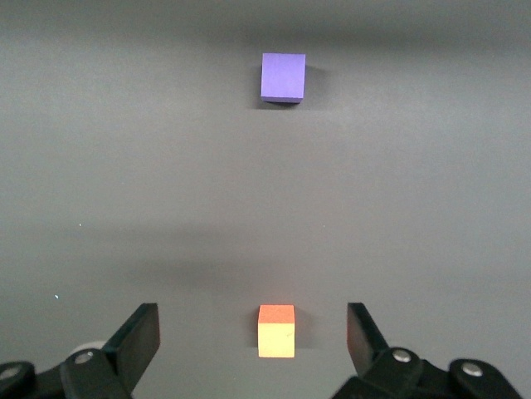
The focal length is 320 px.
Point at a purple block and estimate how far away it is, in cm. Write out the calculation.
Location: (283, 70)
Edges: (282, 101), (284, 54)
Size in the image = √((284 - 282)² + (101 - 54)²) = 47 px
Real size ≈ 6.4 cm
Depth = focal length · real size / size in the image = 320 · 6.4 / 47 = 43.6 cm
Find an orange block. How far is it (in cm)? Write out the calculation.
Location: (275, 317)
Edges: (258, 330), (294, 330)
Size in the image = 294 - 258 = 36 px
Real size ≈ 5.8 cm
Depth = focal length · real size / size in the image = 320 · 5.8 / 36 = 51.6 cm
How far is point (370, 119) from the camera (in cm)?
51.4
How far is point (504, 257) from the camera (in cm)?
54.4
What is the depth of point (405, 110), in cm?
51.0
